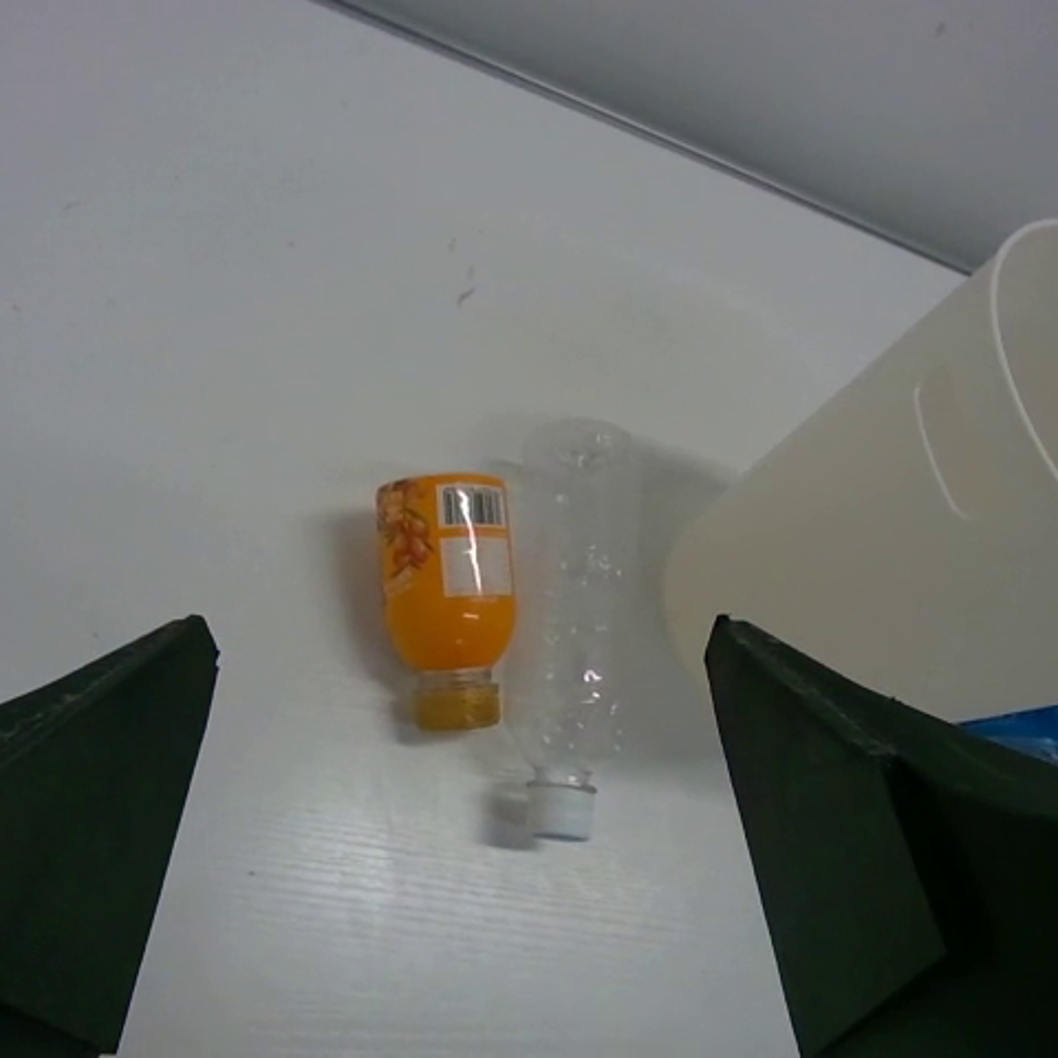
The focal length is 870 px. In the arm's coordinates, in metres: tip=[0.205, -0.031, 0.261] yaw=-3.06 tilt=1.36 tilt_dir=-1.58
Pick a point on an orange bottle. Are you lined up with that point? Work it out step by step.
Orange bottle: pixel (441, 523)
Going straight down, the gripper lands at: (247, 833)
Gap right in the picture ≈ 0.060 m
Gap up in the picture ≈ 0.124 m
Picture right, in the arm's axes = (cos(yaw), sin(yaw)) = (cos(-3.06), sin(-3.06)) = (-0.997, -0.082)
Picture up, in the arm's axes = (-sin(yaw), cos(yaw)) = (0.082, -0.997)
Move = gap right × picture right + gap up × picture up = 0.060 × (-0.997, -0.082) + 0.124 × (0.082, -0.997) = (-0.050, -0.129) m
Target = tip + move = (0.205, -0.031) + (-0.050, -0.129) = (0.155, -0.160) m
Distance to move = √((-0.050)² + (-0.129)²) = 0.138 m
Lined up (within 0.02 m)? 0.138 ≥ 0.02, so no
